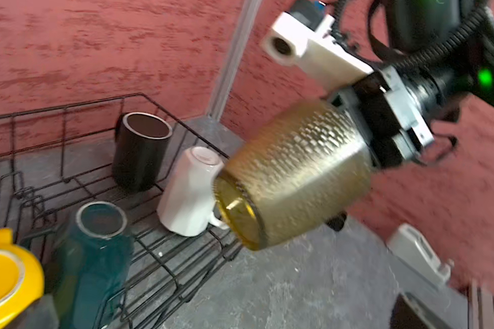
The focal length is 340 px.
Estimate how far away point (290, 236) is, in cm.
19.5
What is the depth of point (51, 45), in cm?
55.0
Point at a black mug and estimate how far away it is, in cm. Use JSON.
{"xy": [141, 151], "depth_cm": 53.0}
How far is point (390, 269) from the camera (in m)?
0.664
